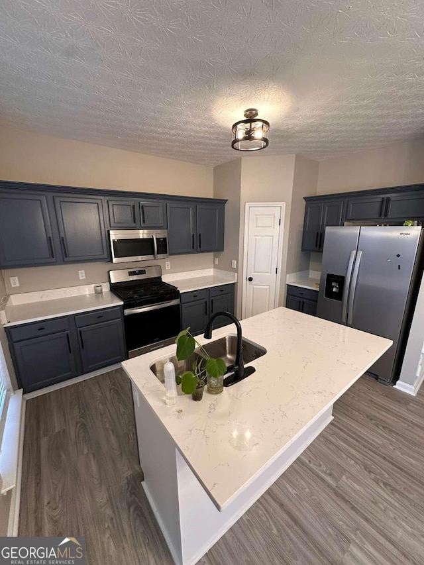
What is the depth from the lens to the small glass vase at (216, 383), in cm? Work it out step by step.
Edge pixels: (215, 377), (215, 394)
Real span parallel to the image plane ≈ 8.9 cm
Apparent span = 394 - 377 = 17 px
Focal length ≈ 220 px
Distance = focal length × real span / apparent span = 220 × 8.9 / 17 = 115.2 cm
